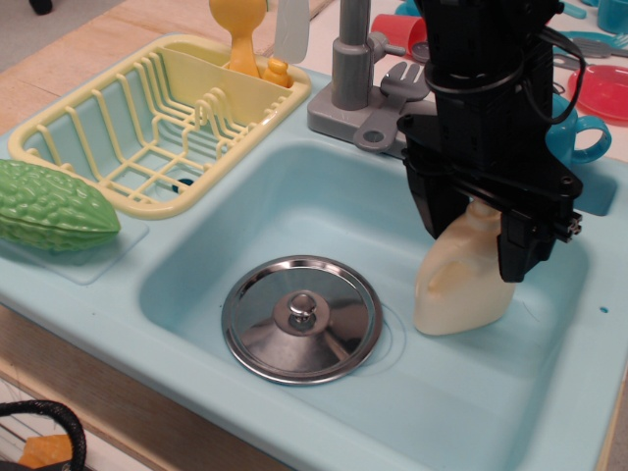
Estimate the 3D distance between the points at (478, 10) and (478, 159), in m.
0.068
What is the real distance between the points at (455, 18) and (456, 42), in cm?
1.0
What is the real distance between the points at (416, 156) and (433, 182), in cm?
1.6
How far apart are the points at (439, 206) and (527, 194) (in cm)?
6.4
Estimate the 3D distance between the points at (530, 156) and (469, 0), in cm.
7.9
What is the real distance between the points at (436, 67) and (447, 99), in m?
0.016
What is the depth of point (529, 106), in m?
0.260
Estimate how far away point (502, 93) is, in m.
0.244
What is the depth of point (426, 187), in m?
0.305
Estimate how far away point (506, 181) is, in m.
0.258
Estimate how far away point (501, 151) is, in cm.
26.3
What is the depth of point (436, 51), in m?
0.242
